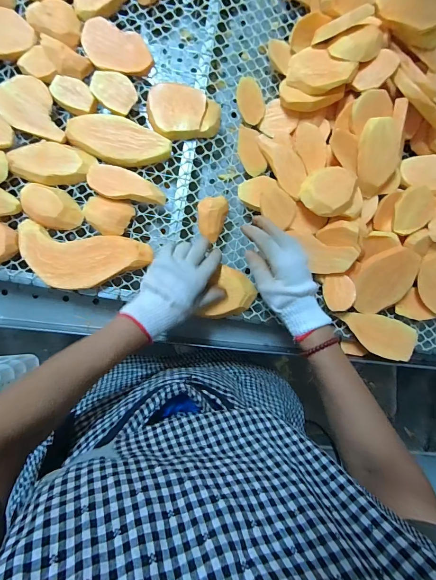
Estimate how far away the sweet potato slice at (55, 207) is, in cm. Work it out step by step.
Edges: (19, 200), (83, 215)
Real size ≈ 10.1 cm
Apparent size = √((83 − 19)² + (215 − 200)²) = 66 px
Focal length ≈ 310 px
Distance = focal length × real size ÷ apparent size = 310 × 10.1 ÷ 66 = 47.4 cm
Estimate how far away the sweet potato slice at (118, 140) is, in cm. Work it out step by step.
Edges: (66, 127), (171, 153)
Real size ≈ 17.0 cm
Apparent size = √((171 − 66)² + (153 − 127)²) = 108 px
Distance = focal length × real size ÷ apparent size = 310 × 17.0 ÷ 108 = 48.8 cm
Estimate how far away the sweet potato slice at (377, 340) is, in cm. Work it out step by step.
Edges: (337, 315), (416, 341)
Real size ≈ 13.8 cm
Apparent size = √((416 − 337)² + (341 − 315)²) = 83 px
Distance = focal length × real size ÷ apparent size = 310 × 13.8 ÷ 83 = 51.5 cm
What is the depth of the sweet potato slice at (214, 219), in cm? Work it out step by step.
Edges: (212, 197), (212, 243)
Real size ≈ 7.5 cm
Apparent size = 243 − 197 = 46 px
Distance = focal length × real size ÷ apparent size = 310 × 7.5 ÷ 46 = 50.5 cm
